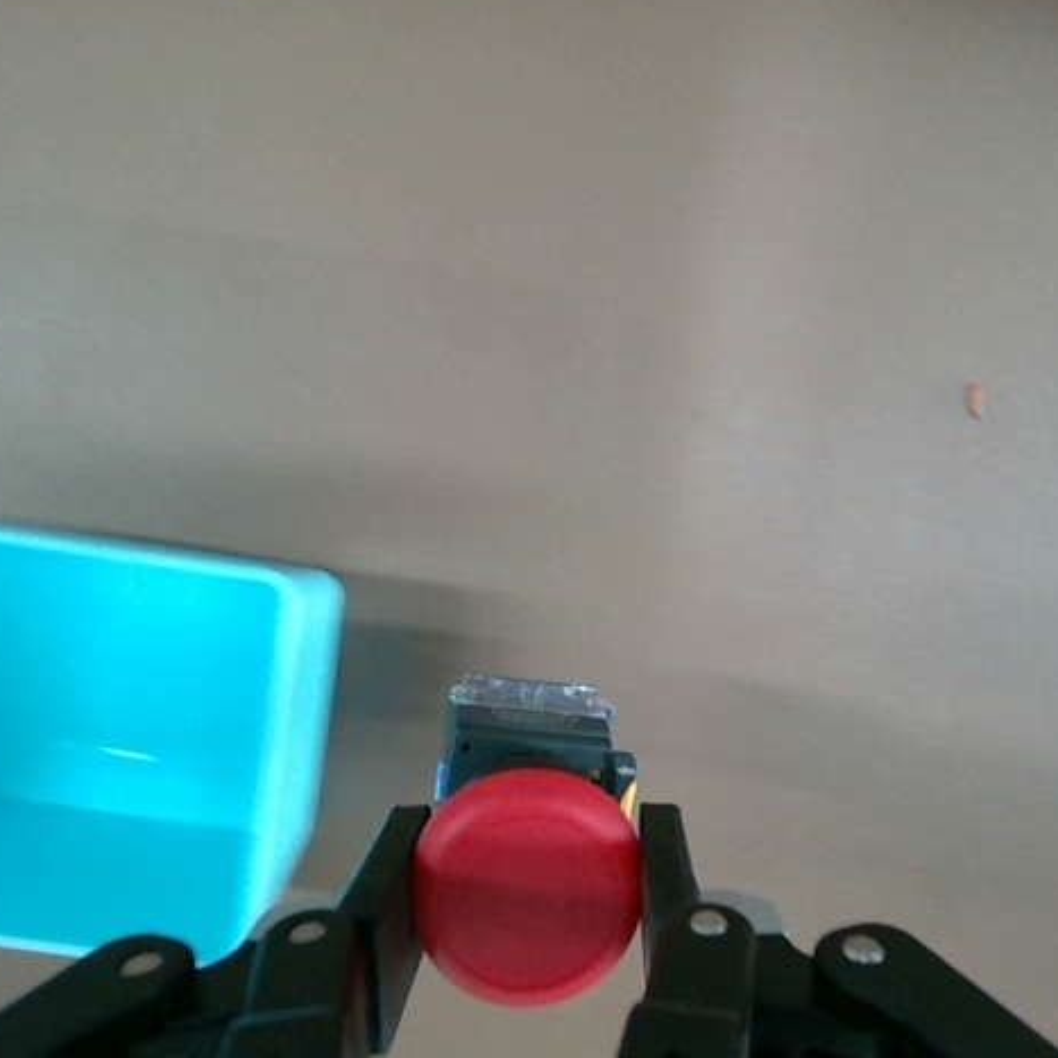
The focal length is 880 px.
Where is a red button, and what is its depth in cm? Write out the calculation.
Location: (524, 889)
Opposite edges: (526, 769), (526, 1004)
Size in the image = 1004 - 769 = 235 px
True size: about 3.7 cm
Distance = focal length * true size / size in the image = 880 * 3.7 / 235 = 13.9 cm
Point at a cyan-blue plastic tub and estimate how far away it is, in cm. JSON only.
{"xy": [91, 717], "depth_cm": 29.6}
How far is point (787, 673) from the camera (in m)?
0.302
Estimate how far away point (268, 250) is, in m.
0.294
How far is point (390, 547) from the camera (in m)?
0.298
